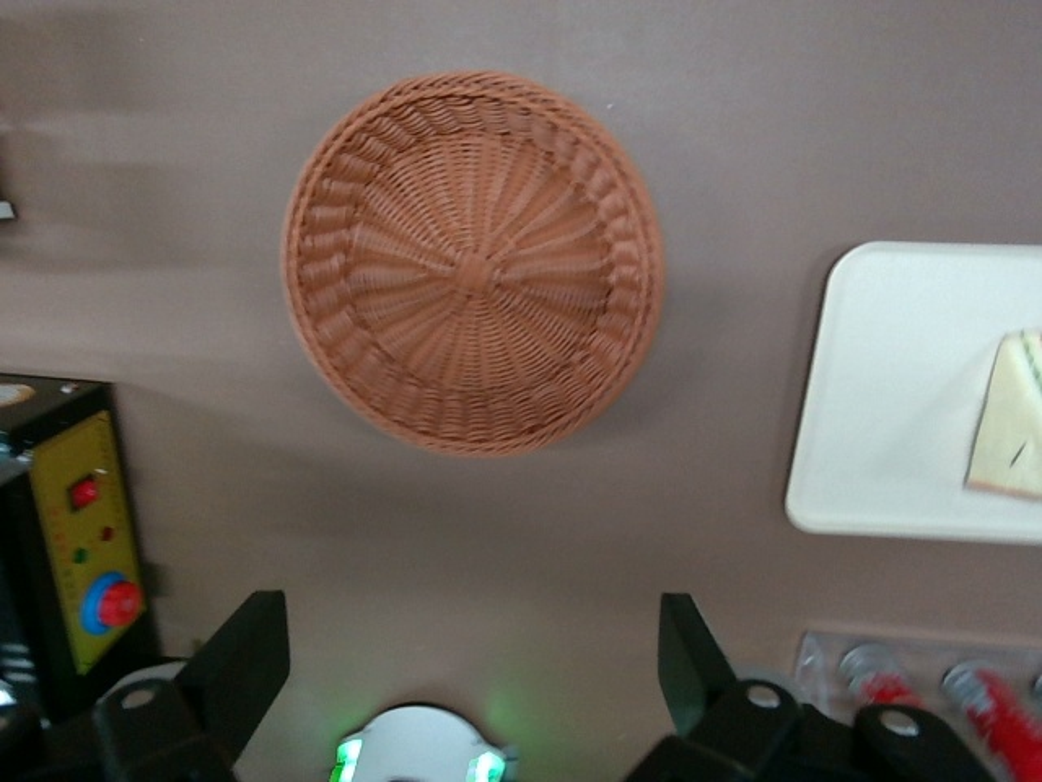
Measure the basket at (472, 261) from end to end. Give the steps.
Real span ≈ 29.0 cm
Endpoints: (454, 74), (492, 455)
Apparent span = √((492 - 454)² + (455 - 74)²) = 383 px
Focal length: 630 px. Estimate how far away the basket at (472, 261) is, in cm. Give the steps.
Distance = focal length × real span / apparent span = 630 × 29.0 / 383 = 47.7 cm
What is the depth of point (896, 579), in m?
0.618
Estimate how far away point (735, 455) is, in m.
0.583
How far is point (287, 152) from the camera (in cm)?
51.4
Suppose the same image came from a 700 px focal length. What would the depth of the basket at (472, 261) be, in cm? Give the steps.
Distance = focal length × real span / apparent span = 700 × 29.0 / 383 = 53.0 cm
